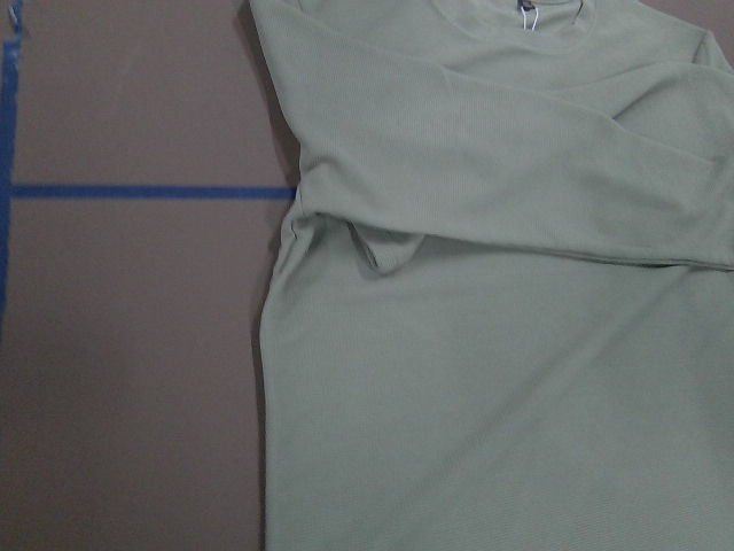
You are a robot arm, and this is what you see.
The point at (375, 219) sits 0.375 m from the camera.
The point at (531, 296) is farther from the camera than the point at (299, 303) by 0.063 m.
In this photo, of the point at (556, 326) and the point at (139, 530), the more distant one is the point at (556, 326).
